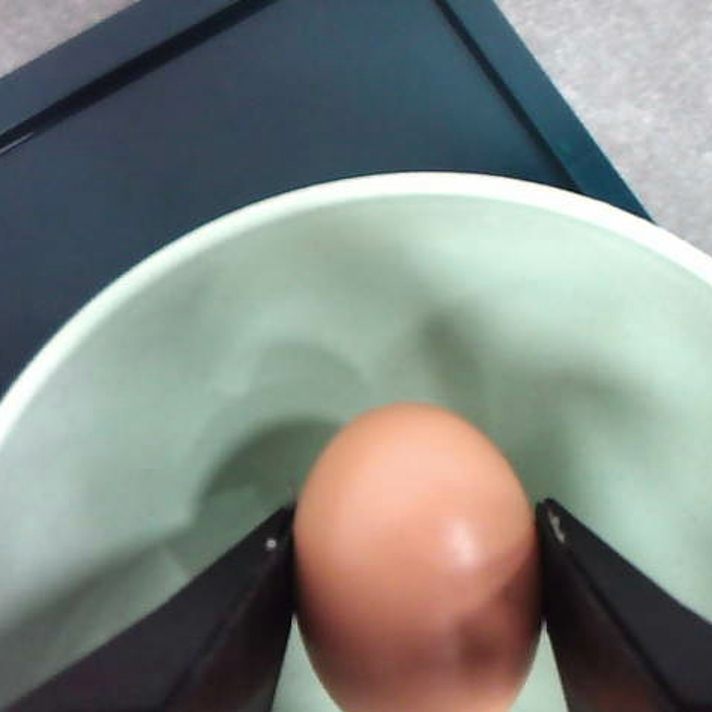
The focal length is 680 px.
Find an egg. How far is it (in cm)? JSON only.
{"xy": [416, 544], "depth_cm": 10.4}
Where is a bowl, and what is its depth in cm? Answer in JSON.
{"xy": [648, 394], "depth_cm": 11.9}
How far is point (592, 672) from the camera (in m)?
0.094
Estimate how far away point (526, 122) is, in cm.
16.1
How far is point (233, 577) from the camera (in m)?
0.097
